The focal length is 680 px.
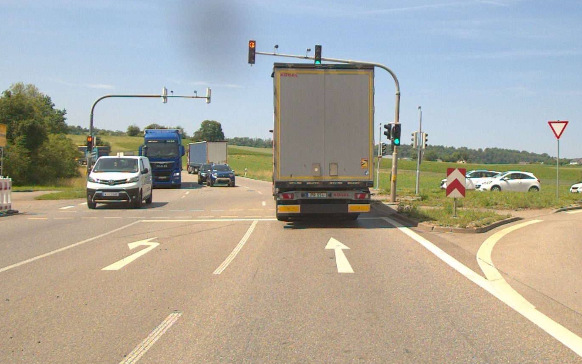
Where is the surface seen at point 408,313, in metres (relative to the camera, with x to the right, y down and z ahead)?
(1.26, 1.35, 7.29)

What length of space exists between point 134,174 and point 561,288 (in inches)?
768

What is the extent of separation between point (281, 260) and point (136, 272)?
8.43 feet

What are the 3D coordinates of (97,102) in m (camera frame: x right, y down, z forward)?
(-11.70, -4.61, 42.34)

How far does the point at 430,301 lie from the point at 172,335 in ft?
10.3

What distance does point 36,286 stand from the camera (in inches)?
354

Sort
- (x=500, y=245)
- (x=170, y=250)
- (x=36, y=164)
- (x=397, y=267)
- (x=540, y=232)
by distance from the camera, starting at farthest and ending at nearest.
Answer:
(x=36, y=164) → (x=540, y=232) → (x=500, y=245) → (x=170, y=250) → (x=397, y=267)

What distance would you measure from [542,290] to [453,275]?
1.56 metres

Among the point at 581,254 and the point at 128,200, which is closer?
the point at 581,254

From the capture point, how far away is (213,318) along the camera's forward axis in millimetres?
6972

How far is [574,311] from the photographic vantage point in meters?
7.41

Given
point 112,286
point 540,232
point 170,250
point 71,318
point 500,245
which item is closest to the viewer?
point 71,318

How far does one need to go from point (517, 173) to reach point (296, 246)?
101ft

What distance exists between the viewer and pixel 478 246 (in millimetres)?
13480

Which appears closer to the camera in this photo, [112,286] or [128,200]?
[112,286]

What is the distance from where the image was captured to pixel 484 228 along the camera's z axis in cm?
1625

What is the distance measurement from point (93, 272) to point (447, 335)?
5.72 metres

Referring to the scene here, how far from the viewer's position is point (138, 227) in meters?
17.6

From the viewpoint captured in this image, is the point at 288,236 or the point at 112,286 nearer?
the point at 112,286

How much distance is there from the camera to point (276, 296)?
8273 mm

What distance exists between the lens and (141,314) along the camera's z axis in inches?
285

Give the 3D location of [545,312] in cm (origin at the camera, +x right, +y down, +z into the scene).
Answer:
(280, 137, 737)

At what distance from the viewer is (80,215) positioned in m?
22.2
